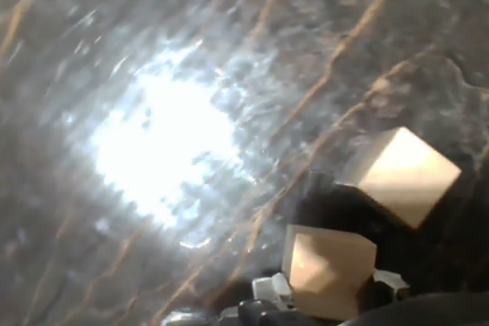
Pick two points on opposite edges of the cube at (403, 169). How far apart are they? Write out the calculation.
Physical size ≈ 3.1 cm
Edges: (378, 203), (425, 142)
Apparent size = √((425 - 378)² + (203 - 142)²) = 77 px
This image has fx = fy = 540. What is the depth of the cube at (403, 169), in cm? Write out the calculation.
Distance from the camera = focal length · physical size / apparent size = 540 · 3.1 / 77 = 21.7 cm
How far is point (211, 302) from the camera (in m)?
0.250
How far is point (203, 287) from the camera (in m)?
0.250
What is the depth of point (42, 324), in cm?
25.2
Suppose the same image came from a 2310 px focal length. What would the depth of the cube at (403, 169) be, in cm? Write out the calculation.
Distance from the camera = focal length · physical size / apparent size = 2310 · 3.1 / 77 = 93.0 cm
